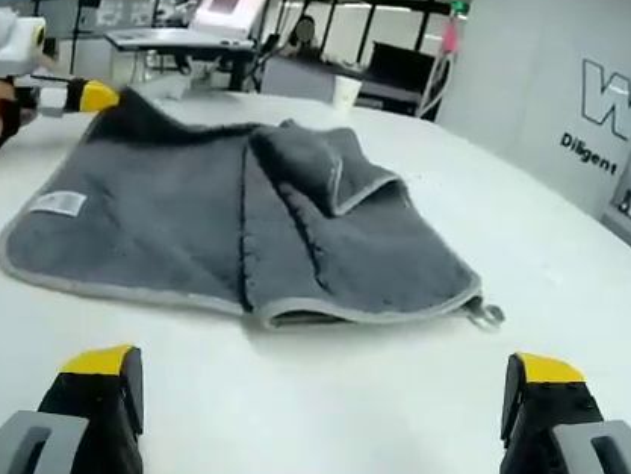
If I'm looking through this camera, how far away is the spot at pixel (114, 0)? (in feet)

12 feet

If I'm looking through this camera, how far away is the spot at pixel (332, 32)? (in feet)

14 feet

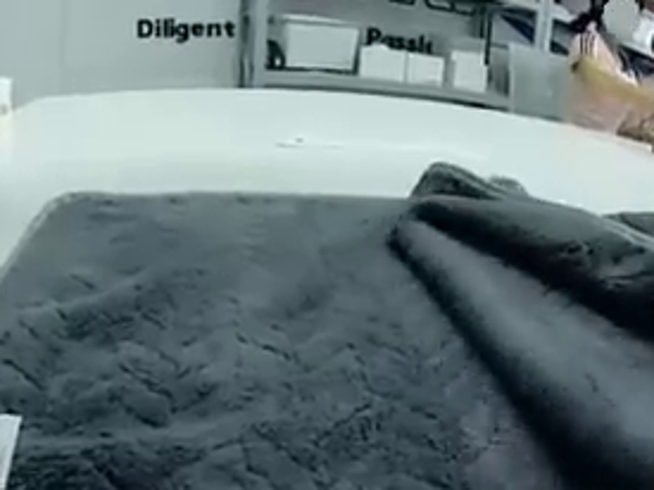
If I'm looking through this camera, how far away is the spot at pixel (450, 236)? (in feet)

1 foot

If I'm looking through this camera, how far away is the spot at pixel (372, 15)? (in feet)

9 feet

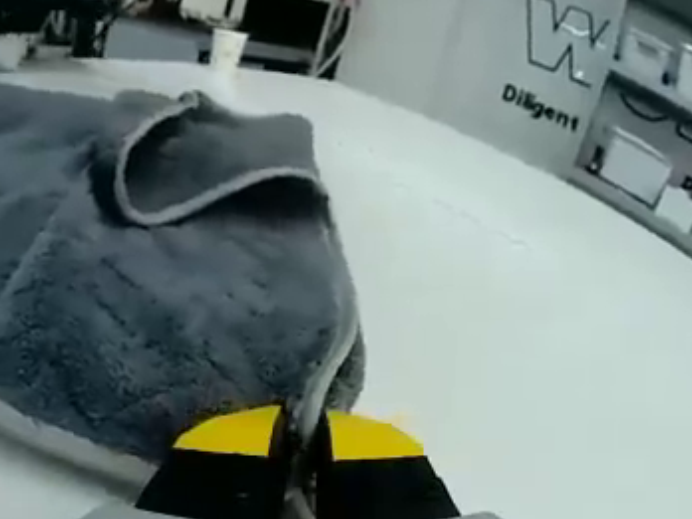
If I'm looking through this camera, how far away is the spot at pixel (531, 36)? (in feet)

7 feet

